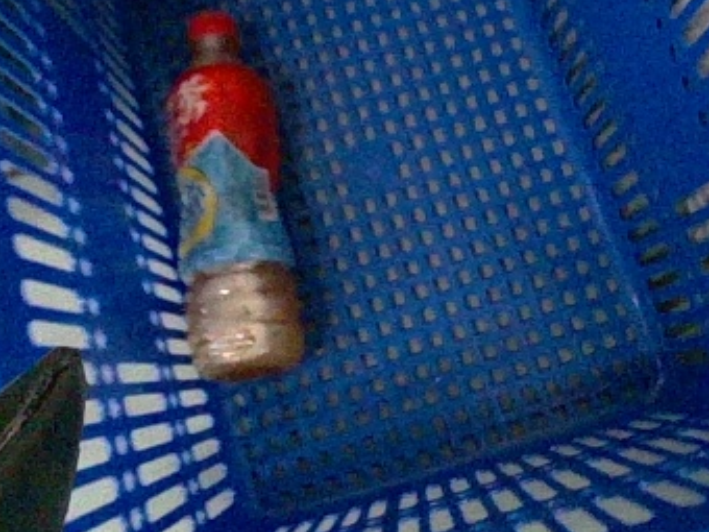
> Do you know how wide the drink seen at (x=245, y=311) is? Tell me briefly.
Approximately 2.1 inches.
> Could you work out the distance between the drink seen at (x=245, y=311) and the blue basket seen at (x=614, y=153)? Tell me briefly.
The distance is about 9.2 inches.
